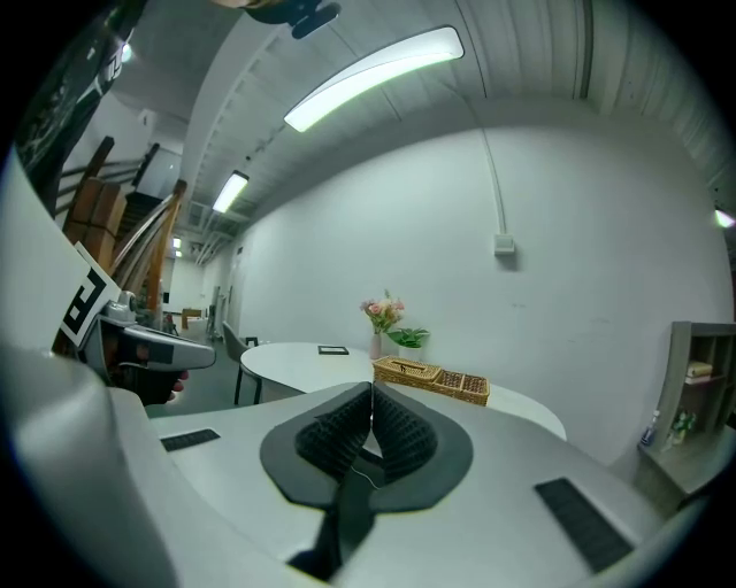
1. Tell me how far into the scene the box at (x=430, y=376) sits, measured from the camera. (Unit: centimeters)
42.0 cm.
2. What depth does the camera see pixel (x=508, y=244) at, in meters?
0.651 m.
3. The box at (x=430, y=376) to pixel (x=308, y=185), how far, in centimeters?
210.4 cm.
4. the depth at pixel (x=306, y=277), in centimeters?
143.8 cm.
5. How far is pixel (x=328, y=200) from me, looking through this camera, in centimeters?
142.9 cm.
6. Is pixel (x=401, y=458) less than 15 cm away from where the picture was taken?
Yes.
